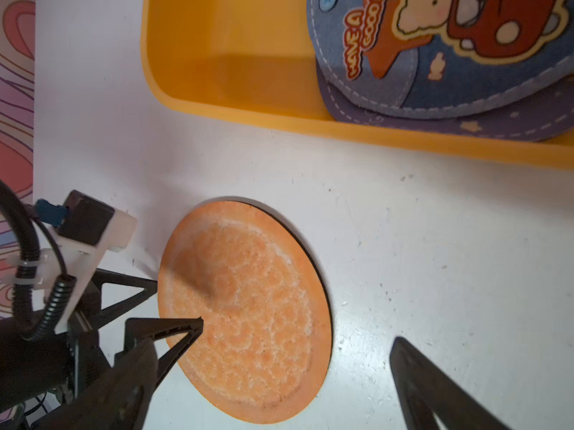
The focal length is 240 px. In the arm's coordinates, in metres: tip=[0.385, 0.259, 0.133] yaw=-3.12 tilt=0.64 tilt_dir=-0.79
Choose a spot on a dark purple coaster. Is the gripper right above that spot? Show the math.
Dark purple coaster: at (539, 117)
Where the gripper would land: (345, 278)
Offset right in the image: about 0.107 m
Offset up in the image: about 0.101 m
Image right, in the arm's axes = (cos(yaw), sin(yaw)) = (cos(-3.12), sin(-3.12)) = (-1.000, -0.022)
Image up, in the arm's axes = (-sin(yaw), cos(yaw)) = (0.022, -1.000)
Move = offset right * image right + offset up * image up = 0.107 * (-1.000, -0.022) + 0.101 * (0.022, -1.000) = (-0.105, -0.103) m
Target = tip + move = (0.385, 0.259) + (-0.105, -0.103) = (0.280, 0.156) m
Distance to move = sqrt((-0.105)^2 + (-0.103)^2) = 0.147 m
Lined up (within 0.02 m)? 0.147 >= 0.02, so no
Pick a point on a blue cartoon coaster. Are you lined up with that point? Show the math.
Blue cartoon coaster: at (417, 58)
Where the gripper would land: (345, 278)
Offset right in the image: about 0.049 m
Offset up in the image: about 0.141 m
Image right, in the arm's axes = (cos(yaw), sin(yaw)) = (cos(-3.12), sin(-3.12)) = (-1.000, -0.022)
Image up, in the arm's axes = (-sin(yaw), cos(yaw)) = (0.022, -1.000)
Move = offset right * image right + offset up * image up = 0.049 * (-1.000, -0.022) + 0.141 * (0.022, -1.000) = (-0.046, -0.142) m
Target = tip + move = (0.385, 0.259) + (-0.046, -0.142) = (0.339, 0.117) m
Distance to move = sqrt((-0.046)^2 + (-0.142)^2) = 0.149 m
Lined up (within 0.02 m)? 0.149 >= 0.02, so no
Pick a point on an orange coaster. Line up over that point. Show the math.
Orange coaster: at (238, 276)
Where the gripper would land: (345, 278)
Offset right in the image: about -0.109 m
Offset up in the image: about -0.012 m
Image right, in the arm's axes = (cos(yaw), sin(yaw)) = (cos(-3.12), sin(-3.12)) = (-1.000, -0.022)
Image up, in the arm's axes = (-sin(yaw), cos(yaw)) = (0.022, -1.000)
Move = offset right * image right + offset up * image up = -0.109 * (-1.000, -0.022) + (-0.012) * (0.022, -1.000) = (0.109, 0.014) m
Target = tip + move = (0.385, 0.259) + (0.109, 0.014) = (0.494, 0.273) m
Distance to move = sqrt(0.109^2 + 0.014^2) = 0.110 m
Lined up already (within 0.02 m)? 0.110 >= 0.02, so no
